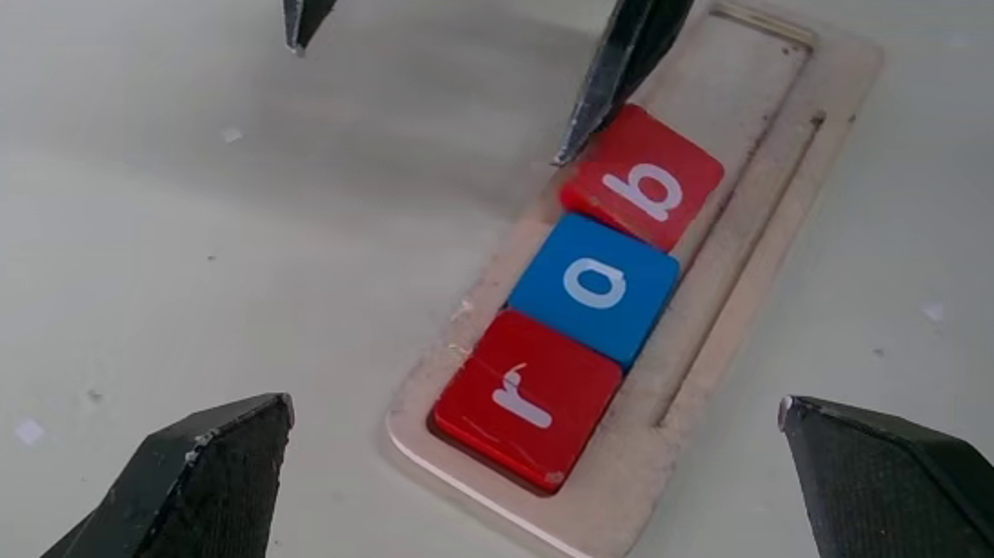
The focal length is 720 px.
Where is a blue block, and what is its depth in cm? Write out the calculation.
Location: (595, 284)
Edges: (540, 253), (656, 317)
Size in pixels = √((656 - 540)² + (317 - 253)²) = 132 px
Physical size ≈ 3.1 cm
Distance = focal length · physical size / size in pixels = 720 · 3.1 / 132 = 16.9 cm
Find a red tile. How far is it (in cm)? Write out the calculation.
Location: (531, 393)
Edges: (466, 362), (590, 433)
Size in pixels = √((590 - 466)² + (433 - 362)²) = 143 px
Physical size ≈ 3.1 cm
Distance = focal length · physical size / size in pixels = 720 · 3.1 / 143 = 15.6 cm
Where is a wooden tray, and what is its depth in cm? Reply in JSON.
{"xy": [765, 84], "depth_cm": 19.8}
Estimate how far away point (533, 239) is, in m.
0.179
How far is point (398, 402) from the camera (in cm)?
15.9
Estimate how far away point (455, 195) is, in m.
0.187
